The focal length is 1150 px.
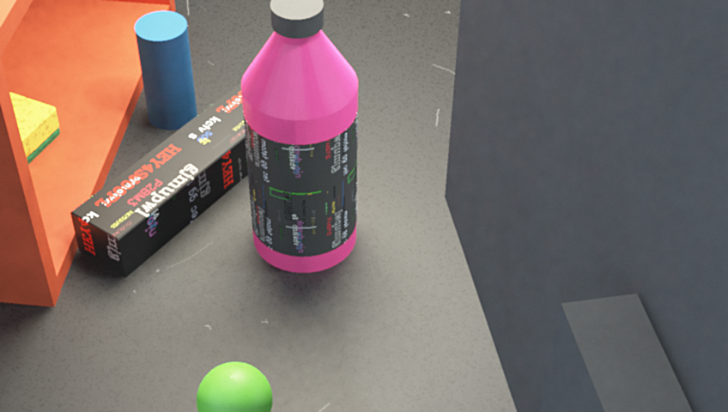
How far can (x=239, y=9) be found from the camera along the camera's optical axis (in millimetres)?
967

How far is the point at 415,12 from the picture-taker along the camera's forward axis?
96.7 cm

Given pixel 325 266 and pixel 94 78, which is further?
pixel 94 78

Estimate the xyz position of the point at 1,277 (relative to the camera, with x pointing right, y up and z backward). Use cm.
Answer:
(-22.5, -4.5, -71.2)

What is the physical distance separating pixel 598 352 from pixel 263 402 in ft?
1.06

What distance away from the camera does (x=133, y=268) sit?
74.6 cm

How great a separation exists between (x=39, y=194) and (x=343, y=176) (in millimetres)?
221

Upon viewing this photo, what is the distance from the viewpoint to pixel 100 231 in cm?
72.6

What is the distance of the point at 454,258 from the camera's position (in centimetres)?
76.0

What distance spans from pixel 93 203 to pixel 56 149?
9.4 centimetres

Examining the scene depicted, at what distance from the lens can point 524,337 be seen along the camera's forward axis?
51.0cm

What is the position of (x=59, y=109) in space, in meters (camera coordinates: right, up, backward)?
(-0.225, 0.071, -0.848)

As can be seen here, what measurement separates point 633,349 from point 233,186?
0.50 meters

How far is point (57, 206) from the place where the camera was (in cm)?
77.3

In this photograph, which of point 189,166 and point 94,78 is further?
point 94,78

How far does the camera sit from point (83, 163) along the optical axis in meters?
0.81

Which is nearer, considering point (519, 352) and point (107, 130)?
point (519, 352)
